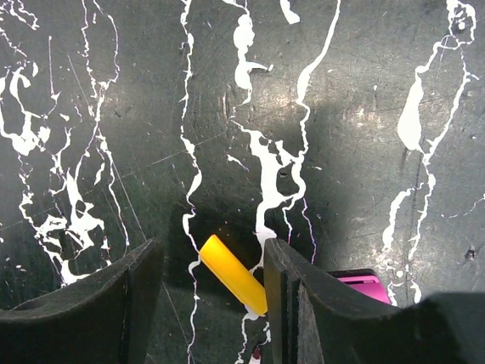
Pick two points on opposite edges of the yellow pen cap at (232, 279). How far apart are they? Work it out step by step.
Real span: about 1.2 cm
Edge pixels: (226, 286), (245, 268)
Span in pixels = sqrt((245 - 226)^2 + (286 - 268)^2) = 26 px
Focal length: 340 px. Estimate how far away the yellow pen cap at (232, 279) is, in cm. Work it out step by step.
Distance from the camera = focal length * real span / span in pixels = 340 * 1.2 / 26 = 15.7 cm
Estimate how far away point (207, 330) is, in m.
0.170
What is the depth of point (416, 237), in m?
0.138
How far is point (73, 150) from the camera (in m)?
0.165
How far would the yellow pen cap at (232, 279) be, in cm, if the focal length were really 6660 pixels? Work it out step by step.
Distance from the camera = focal length * real span / span in pixels = 6660 * 1.2 / 26 = 307.4 cm
